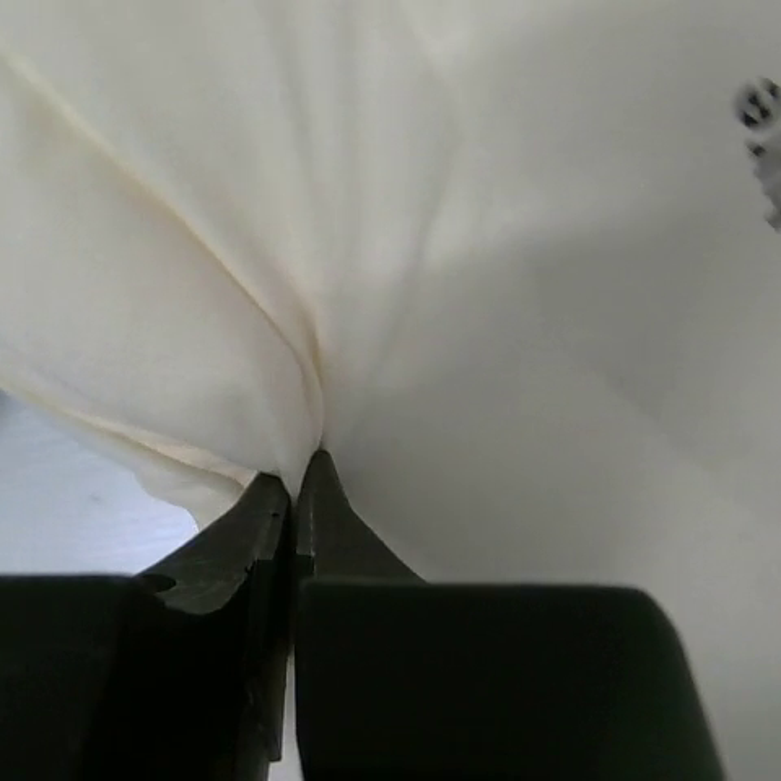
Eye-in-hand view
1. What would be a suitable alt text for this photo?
A dark two-jawed gripper pinches a fold of pale cream fabric.
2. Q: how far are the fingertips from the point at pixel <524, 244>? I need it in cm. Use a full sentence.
From the fingertips, the distance to the point at pixel <524, 244> comes to 8.5 cm.
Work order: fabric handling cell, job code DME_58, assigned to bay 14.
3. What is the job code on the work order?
The job code is DME_58.
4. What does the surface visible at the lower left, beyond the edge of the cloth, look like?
It is a smooth, pale, whitish surface with a slight shine.
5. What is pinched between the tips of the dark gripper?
Cream-coloured fabric
